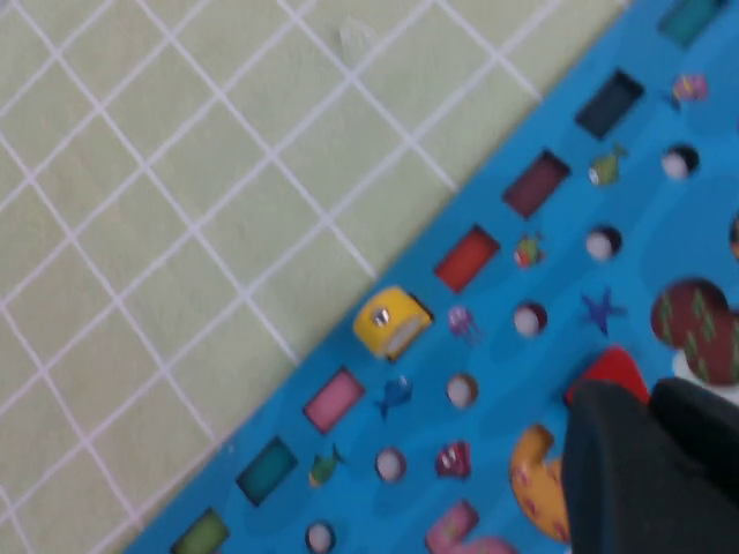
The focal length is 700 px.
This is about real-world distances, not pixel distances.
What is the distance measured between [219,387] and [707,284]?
19.1cm

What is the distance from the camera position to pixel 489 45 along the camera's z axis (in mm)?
283

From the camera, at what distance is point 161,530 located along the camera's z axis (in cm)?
29.8

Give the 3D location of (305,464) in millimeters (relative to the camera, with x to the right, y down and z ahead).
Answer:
(-26, 72, 282)

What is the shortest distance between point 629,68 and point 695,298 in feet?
0.29

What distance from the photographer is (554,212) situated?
0.26 m

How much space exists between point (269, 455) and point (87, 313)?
0.11 meters

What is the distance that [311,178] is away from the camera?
295 millimetres

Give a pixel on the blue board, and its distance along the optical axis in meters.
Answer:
[508,381], 0.263 meters

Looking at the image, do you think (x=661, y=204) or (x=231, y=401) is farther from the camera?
(x=231, y=401)

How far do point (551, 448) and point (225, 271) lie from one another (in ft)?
0.49

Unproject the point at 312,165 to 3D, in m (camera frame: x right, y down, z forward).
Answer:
(-0.025, -0.050, 0.296)

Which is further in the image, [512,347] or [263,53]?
[263,53]

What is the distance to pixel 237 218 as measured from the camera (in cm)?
30.2

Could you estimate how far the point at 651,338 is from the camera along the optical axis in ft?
0.83

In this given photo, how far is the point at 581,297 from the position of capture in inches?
10.16

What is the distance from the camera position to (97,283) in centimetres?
31.5

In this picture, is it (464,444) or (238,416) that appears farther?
(238,416)
